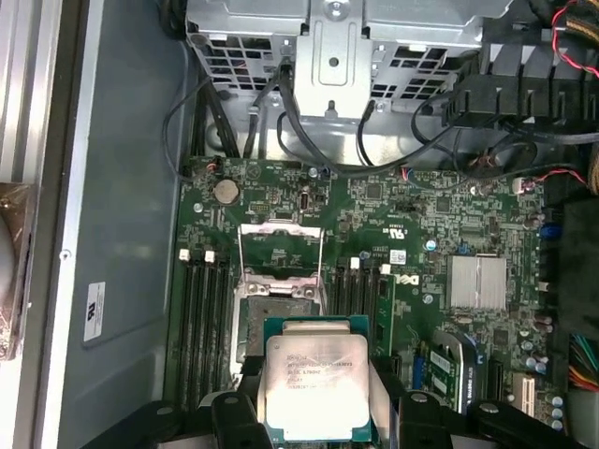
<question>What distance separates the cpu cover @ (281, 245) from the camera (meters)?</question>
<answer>The camera is separated from the cpu cover @ (281, 245) by 0.309 meters.</answer>
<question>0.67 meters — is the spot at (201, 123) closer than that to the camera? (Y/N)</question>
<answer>Y</answer>
